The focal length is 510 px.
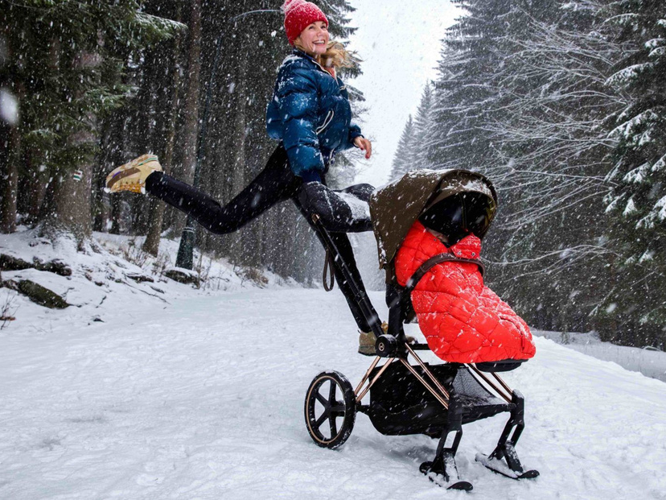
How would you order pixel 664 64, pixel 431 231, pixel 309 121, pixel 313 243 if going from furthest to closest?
pixel 313 243 > pixel 664 64 > pixel 309 121 > pixel 431 231

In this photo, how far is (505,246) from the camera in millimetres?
17222

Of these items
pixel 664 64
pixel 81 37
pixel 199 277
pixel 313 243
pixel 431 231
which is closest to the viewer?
pixel 431 231

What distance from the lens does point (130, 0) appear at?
784 cm

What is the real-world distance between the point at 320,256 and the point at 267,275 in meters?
47.1

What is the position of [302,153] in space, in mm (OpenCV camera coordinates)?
(-159, -528, 2815)

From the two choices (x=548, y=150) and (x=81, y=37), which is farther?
(x=548, y=150)

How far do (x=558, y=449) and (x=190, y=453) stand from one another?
1.88 metres

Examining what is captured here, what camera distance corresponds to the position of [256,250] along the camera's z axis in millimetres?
26291

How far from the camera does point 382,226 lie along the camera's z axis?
2426 millimetres

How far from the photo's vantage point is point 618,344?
14.8 m

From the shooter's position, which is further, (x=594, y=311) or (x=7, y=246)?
(x=594, y=311)

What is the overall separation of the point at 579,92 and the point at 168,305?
10.9 m

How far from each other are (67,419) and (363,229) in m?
1.99

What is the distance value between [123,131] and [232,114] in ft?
14.0

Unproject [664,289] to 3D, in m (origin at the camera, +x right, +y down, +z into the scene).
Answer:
(6.58, 0.78, 9.52)

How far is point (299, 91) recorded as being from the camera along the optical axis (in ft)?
9.75

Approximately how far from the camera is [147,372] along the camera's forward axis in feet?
14.6

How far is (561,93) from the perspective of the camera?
48.6 feet

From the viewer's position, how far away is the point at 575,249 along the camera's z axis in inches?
497

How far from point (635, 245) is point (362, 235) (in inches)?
2361

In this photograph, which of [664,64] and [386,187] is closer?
[386,187]

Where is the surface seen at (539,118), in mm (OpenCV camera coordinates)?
(6430, -4088, 15311)
